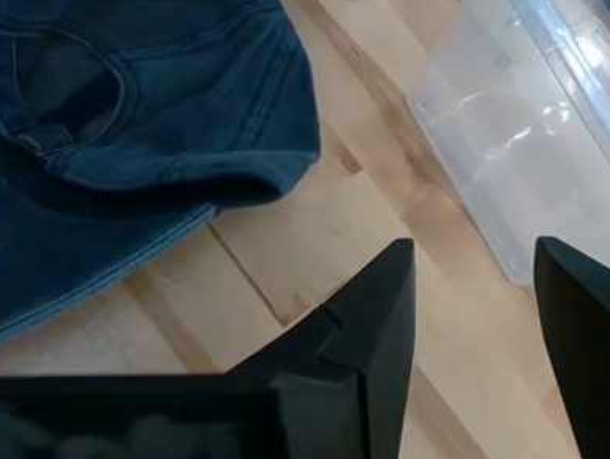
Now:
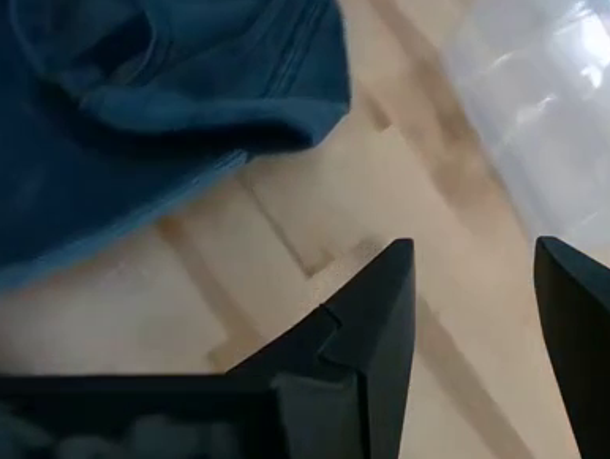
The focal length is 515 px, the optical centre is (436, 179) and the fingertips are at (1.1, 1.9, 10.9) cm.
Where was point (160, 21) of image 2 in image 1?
[127, 77]
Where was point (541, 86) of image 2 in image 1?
[507, 124]
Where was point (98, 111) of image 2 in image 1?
[64, 171]
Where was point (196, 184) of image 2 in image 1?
[165, 240]
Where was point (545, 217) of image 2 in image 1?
[517, 253]
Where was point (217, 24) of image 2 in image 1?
[184, 79]
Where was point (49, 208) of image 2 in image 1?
[12, 271]
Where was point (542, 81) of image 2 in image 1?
[508, 120]
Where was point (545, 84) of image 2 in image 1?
[511, 123]
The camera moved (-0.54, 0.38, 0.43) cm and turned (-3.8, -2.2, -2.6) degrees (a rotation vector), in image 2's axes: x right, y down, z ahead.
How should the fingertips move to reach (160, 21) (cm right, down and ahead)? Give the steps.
Match in image 1: (127, 77)
Lens distortion: small
Without the rotation = (127, 77) rotated by (3.8, 2.2, 2.6) degrees = (154, 30)
Shift in y = 30 - 21 = 9 px, too small to triangulate
Estimated depth ≈ 24.6 cm
Right of the camera = (x - centre x) * depth / focal length = (160 - 436) * 24.6 / 515 = -13.2 cm
Down from the camera = (y - centre y) * depth / focal length = (21 - 179) * 24.6 / 515 = -7.5 cm
Offset = (right, down, depth) - fingertips = (-13.2, -7.5, 24.6) - (1.1, 1.9, 10.9) = (-14.3, -9.4, 13.7) cm
Between the fingers? no
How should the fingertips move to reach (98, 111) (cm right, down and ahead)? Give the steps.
Match in image 1: (64, 171)
Lens distortion: small
Without the rotation = (64, 171) rotated by (3.8, 2.2, 2.6) degrees = (93, 121)
Shift in y = 121 - 111 = 10 px
Pixels from centre = 121 - 179 = -58 px
Depth = (focal length * move down - pixels from centre * move ahead) / shift = (515 * 0.38 - (-58) * 0.43) / 10 = (195.7 - (-24.94)) / 10 = 220.64 / 10 = 22.1 cm
Right of the camera ≈ -14.7 cm
Down from the camera ≈ -2.9 cm
Offset = (right, down, depth) - fingertips = (-14.7, -2.9, 22.1) - (1.1, 1.9, 10.9) = (-15.8, -4.8, 11.2) cm
Between the fingers? no
